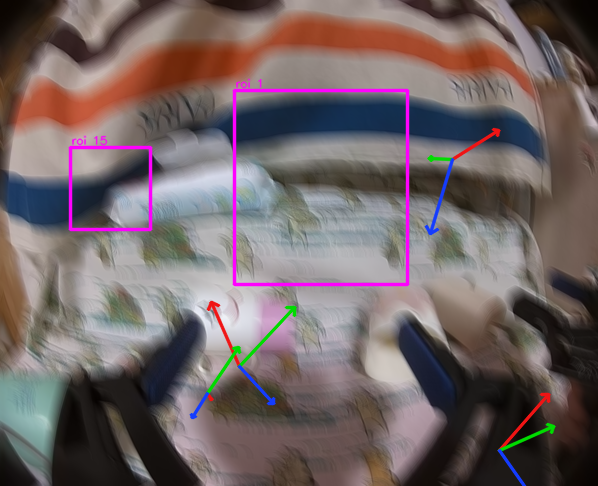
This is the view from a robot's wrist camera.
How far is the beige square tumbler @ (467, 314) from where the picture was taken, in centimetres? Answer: 21.8 cm
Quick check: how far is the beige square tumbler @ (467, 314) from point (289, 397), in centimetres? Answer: 22.6 cm
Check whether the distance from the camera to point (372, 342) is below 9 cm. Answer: no
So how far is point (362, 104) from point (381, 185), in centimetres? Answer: 18.8 cm
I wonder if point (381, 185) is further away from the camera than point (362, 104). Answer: yes
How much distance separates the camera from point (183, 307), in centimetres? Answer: 27.4 cm
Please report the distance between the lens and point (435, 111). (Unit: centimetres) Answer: 27.2 cm
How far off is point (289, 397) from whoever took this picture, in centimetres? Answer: 18.8 cm
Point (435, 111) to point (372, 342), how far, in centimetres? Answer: 35.4 cm
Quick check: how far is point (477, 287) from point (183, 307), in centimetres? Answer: 42.7 cm
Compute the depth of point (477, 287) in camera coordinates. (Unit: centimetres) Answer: 26.6 cm
